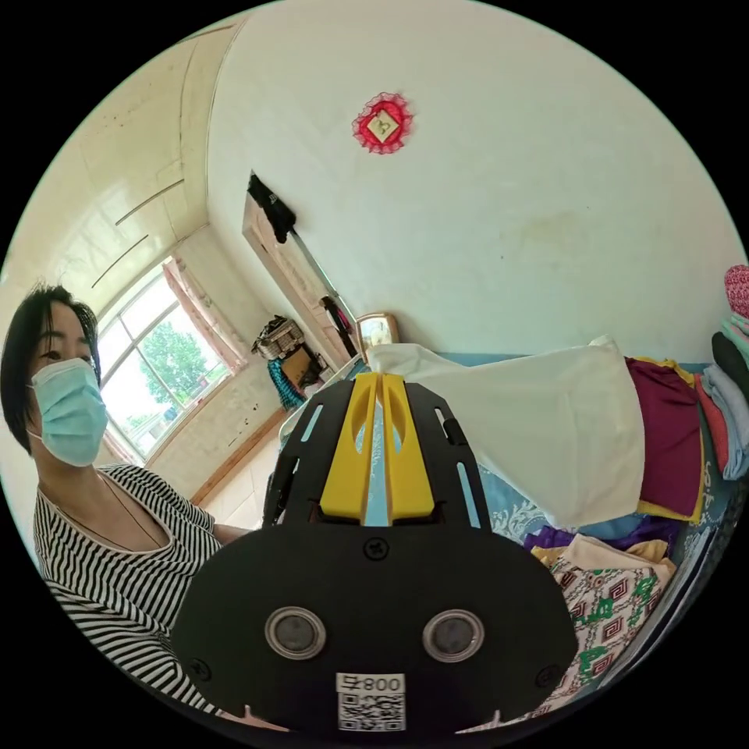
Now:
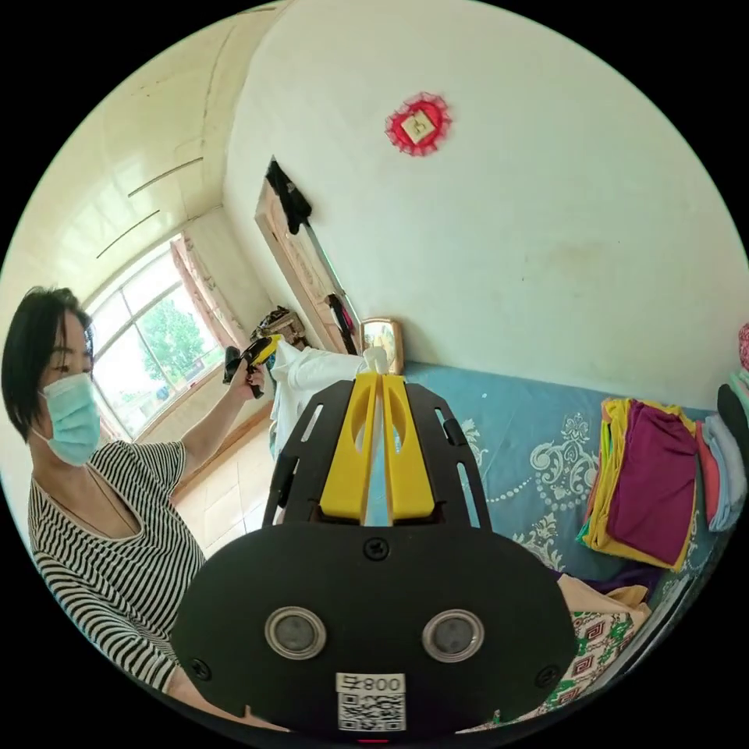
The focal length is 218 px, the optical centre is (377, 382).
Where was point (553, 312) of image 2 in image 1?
[535, 285]
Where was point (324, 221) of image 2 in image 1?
[309, 227]
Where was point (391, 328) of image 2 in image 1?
[385, 321]
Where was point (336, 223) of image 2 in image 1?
[321, 228]
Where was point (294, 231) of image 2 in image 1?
[282, 240]
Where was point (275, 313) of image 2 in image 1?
[273, 322]
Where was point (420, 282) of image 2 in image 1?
[407, 274]
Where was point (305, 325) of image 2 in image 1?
[304, 331]
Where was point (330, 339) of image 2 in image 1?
[329, 342]
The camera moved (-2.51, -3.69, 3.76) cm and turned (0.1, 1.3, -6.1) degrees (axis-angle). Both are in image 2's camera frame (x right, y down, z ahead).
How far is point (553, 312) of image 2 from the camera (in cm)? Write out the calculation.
In image 1: (535, 285)
Lens distortion: too large to triangulate
Depth by eye: about 56.4 cm
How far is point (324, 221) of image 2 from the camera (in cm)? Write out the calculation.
In image 1: (309, 227)
Lens distortion: too large to triangulate
Depth by eye: about 109.1 cm
